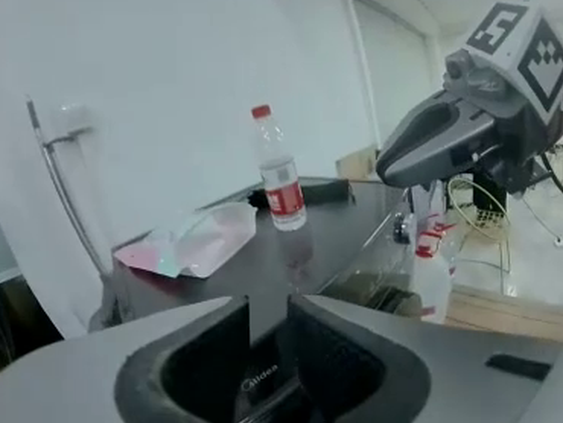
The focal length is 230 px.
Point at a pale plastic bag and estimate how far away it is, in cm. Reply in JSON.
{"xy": [187, 241], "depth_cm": 32.7}
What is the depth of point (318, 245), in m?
0.347
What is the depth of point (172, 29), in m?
0.799
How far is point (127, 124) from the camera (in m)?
0.739
